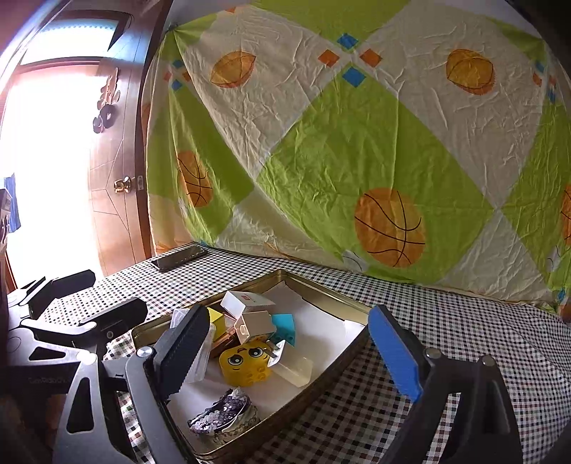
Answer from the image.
lens-to-pixel (135, 236) distance (millimeters): 723
pixel (229, 358) vs pixel (407, 390) nearer: pixel (407, 390)
pixel (268, 297) distance from viewpoint (millimeters): 375
camera-to-pixel (376, 168) distance (millimeters): 375
pixel (257, 112) observed depth (millimeters): 428
range pixel (135, 236) to pixel (307, 133) (millimeters): 747
straight-line distance pixel (376, 168) to pixel (229, 358) (millimeters): 393
